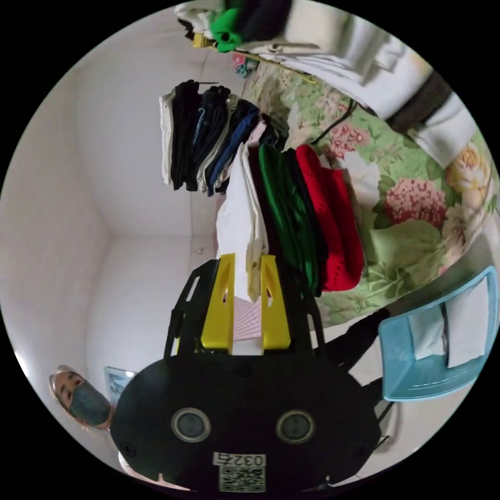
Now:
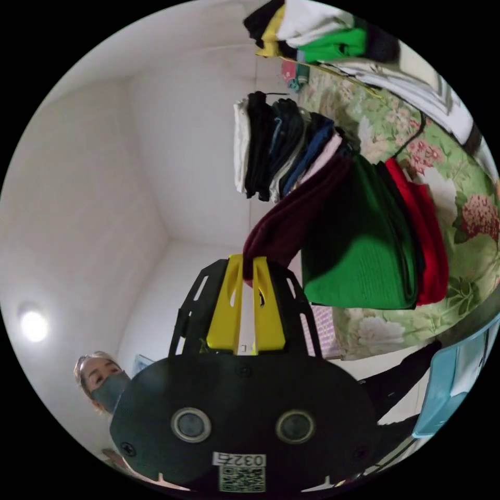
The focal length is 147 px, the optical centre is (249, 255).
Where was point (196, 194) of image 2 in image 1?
[134, 185]
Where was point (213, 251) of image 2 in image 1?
[157, 243]
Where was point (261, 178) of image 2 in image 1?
[186, 168]
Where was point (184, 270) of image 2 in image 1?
[129, 268]
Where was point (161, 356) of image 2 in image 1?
[127, 363]
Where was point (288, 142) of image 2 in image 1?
[211, 132]
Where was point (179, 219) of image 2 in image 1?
[119, 214]
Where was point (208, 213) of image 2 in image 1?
[147, 204]
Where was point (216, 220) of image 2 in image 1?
[156, 210]
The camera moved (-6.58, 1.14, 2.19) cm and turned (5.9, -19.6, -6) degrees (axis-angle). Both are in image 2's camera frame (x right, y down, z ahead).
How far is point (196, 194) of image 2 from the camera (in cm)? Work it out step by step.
In image 1: (134, 185)
Lens distortion: too large to triangulate
Depth by eye ≈ 190.0 cm
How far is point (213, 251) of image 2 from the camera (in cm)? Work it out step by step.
In image 1: (157, 243)
Lens distortion: too large to triangulate
Depth by eye ≈ 272.1 cm
